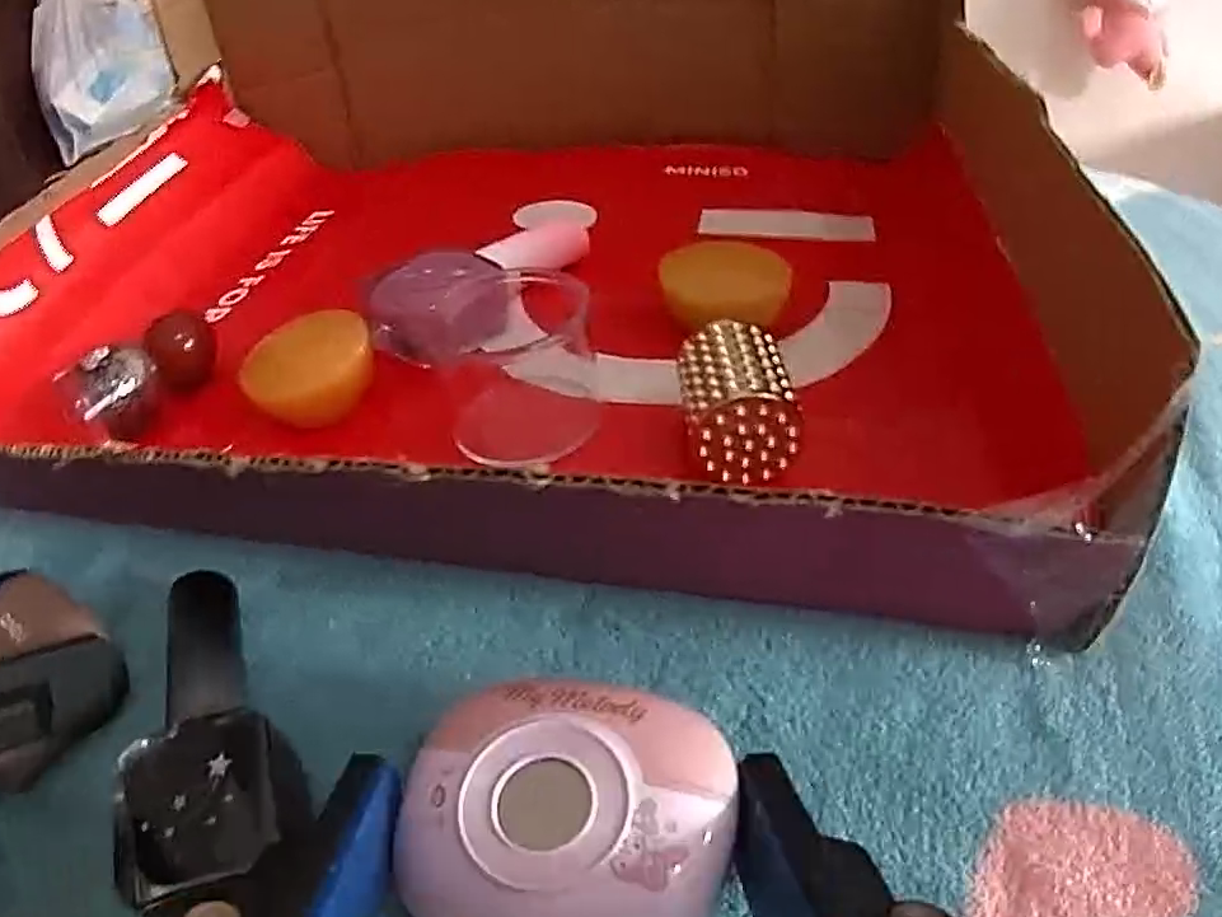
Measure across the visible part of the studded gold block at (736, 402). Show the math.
Physical span ~ 2.3 cm
Endpoints: (684, 410), (794, 394)
Apparent span = sqrt((794 - 684)**2 + (410 - 394)**2) = 111 px
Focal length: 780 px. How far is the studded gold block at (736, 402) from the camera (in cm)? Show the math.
Distance from the camera = focal length * physical span / apparent span = 780 * 2.3 / 111 = 16.2 cm
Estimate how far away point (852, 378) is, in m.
0.19
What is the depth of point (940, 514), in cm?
10.3
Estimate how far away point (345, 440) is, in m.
0.20
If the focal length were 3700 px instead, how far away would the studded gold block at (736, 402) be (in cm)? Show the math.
Distance from the camera = focal length * physical span / apparent span = 3700 * 2.3 / 111 = 76.7 cm
